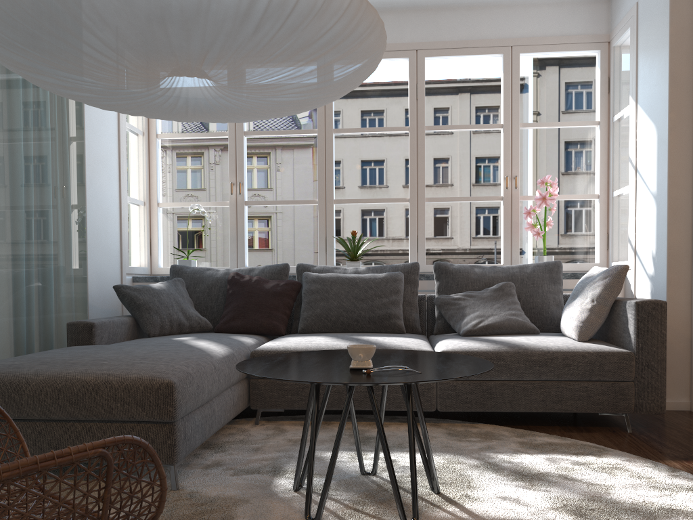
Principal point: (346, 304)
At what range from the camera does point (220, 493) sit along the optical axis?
208 cm

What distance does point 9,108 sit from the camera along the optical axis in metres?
2.99

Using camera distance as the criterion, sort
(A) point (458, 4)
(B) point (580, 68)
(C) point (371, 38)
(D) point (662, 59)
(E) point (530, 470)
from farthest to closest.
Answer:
(B) point (580, 68)
(A) point (458, 4)
(D) point (662, 59)
(E) point (530, 470)
(C) point (371, 38)

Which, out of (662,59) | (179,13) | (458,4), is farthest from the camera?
(458,4)

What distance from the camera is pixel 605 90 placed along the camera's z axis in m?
4.33

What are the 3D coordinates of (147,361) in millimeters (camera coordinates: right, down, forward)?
(-790, 223, 2380)

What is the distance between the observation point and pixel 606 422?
3.16m

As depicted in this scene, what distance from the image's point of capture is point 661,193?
3.49m

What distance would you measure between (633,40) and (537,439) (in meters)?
2.78

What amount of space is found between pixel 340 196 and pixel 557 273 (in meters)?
57.9

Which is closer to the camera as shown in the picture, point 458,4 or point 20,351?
point 20,351

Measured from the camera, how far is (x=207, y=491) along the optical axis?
210 cm

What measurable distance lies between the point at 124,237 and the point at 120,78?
2312 mm

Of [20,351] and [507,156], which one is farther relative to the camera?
[507,156]

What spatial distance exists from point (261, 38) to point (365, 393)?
5.81 ft

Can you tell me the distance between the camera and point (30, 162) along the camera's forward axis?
3.15 meters

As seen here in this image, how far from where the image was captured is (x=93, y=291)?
12.5 feet

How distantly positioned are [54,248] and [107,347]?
85 centimetres

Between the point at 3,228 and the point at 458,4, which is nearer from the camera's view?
the point at 3,228

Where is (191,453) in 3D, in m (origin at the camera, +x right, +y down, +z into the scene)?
(-0.67, 0.64, 2.58)

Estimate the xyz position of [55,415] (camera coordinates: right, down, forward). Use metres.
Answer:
(-1.04, 0.39, 2.13)

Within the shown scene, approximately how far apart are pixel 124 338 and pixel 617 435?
2.67 meters

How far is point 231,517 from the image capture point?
1862 mm
